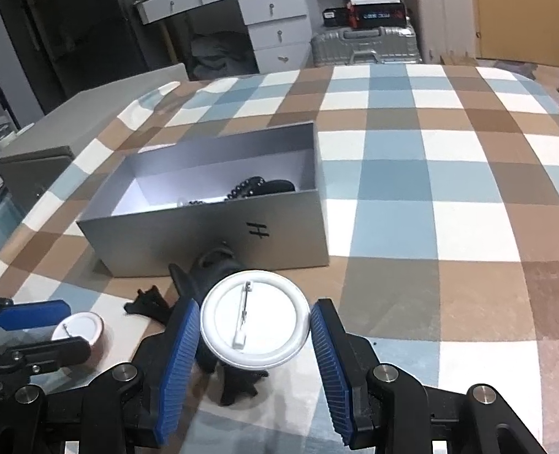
1. what is distance of the spot at pixel x=223, y=82 to the camera
[A] 1281 millimetres [B] 622 millimetres [C] 5442 millimetres [D] 2640 millimetres
B
2. Tell me the distance from the viewpoint to the spot at pixel x=384, y=391.
[A] 135 millimetres [B] 247 millimetres [C] 73 millimetres
C
3. What distance is the spot at pixel x=323, y=242 from the camera at?
[A] 113 millimetres [B] 218 millimetres [C] 59 millimetres [D] 420 millimetres
B
4. Does the spot at pixel x=387, y=50 lie farther from the camera than the spot at pixel x=270, y=30?
[A] Yes [B] No
B
5. Depth of the spot at pixel x=92, y=215 from the viewer?
[A] 53 millimetres [B] 114 millimetres [C] 521 millimetres [D] 243 millimetres
D
6. What is the distance between the camera and the spot at pixel x=64, y=76?
[A] 686 millimetres [B] 1169 millimetres [C] 403 millimetres [D] 1992 millimetres
D
